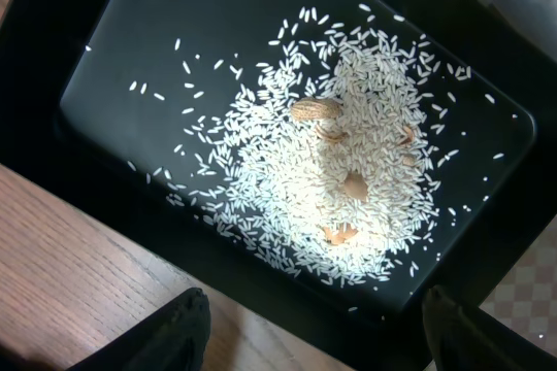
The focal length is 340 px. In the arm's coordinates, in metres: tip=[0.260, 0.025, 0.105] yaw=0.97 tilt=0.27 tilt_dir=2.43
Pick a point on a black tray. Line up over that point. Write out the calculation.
Black tray: pixel (43, 113)
Where the gripper would land: (306, 206)
Gap right in the picture ~ -0.153 m
Gap up in the picture ~ 0.054 m
Picture right, in the arm's axes = (cos(yaw), sin(yaw)) = (cos(0.97), sin(0.97)) = (0.565, 0.825)
Picture up, in the arm's axes = (-sin(yaw), cos(yaw)) = (-0.825, 0.565)
Move = gap right * picture right + gap up * picture up = -0.153 * (0.565, 0.825) + 0.054 * (-0.825, 0.565) = (-0.131, -0.096) m
Target = tip + move = (0.260, 0.025) + (-0.131, -0.096) = (0.129, -0.071) m
Length of the move = sqrt((-0.131)**2 + (-0.096)**2) = 0.162 m
Lined up already (within 0.02 m)? 0.162 >= 0.02, so no
